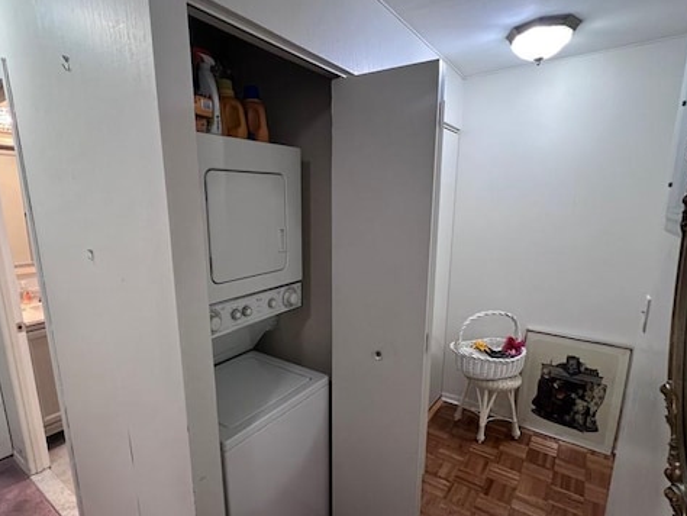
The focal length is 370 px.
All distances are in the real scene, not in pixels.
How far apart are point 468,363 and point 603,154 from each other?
4.63ft

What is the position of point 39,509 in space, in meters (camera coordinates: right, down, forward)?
(-1.61, 1.33, 1.71)

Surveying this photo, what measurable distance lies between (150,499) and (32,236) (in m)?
1.04

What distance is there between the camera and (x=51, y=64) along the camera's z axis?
1.03m

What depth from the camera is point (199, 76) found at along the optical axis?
3.84 ft

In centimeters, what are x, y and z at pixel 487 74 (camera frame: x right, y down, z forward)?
(90, -115, 253)

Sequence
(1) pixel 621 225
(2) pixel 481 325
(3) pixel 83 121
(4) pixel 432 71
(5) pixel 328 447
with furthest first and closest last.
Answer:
(2) pixel 481 325, (1) pixel 621 225, (5) pixel 328 447, (4) pixel 432 71, (3) pixel 83 121

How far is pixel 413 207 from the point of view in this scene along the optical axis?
4.46 feet

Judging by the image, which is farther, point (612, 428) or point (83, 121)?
point (612, 428)

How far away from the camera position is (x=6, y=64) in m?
1.20

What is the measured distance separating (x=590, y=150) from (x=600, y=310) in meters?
0.95

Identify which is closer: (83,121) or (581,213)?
(83,121)

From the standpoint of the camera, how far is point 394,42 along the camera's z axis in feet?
5.75

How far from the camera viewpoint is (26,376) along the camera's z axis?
189 cm

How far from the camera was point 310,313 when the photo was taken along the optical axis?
1.73 meters

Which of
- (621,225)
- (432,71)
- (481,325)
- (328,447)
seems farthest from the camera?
(481,325)

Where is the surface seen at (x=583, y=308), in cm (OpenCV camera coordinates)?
(146, 33, 239)

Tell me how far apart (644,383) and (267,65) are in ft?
5.99

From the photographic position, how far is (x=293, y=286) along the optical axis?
1.56 metres

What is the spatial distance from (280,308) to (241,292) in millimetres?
266

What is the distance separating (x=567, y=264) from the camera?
240 centimetres

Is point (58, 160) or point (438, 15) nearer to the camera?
point (58, 160)

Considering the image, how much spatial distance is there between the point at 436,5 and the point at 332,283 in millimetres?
1228
